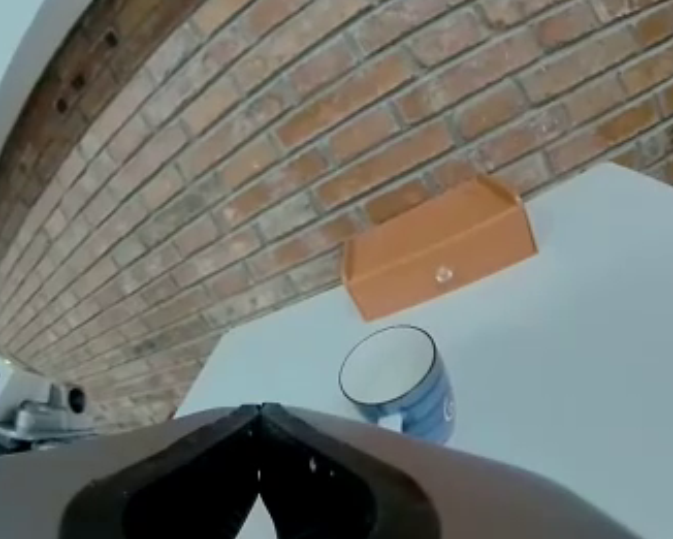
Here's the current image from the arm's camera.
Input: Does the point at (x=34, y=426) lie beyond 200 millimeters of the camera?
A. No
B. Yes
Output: A
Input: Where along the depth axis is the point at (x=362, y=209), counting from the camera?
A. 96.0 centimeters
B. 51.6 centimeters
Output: B
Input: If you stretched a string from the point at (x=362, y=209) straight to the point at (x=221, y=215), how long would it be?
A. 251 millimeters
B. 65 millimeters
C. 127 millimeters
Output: A
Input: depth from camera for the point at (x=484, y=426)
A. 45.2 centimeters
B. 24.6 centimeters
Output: B
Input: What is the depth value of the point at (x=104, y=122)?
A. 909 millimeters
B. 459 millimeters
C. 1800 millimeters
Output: B
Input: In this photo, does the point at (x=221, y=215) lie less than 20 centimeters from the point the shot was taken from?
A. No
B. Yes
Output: A
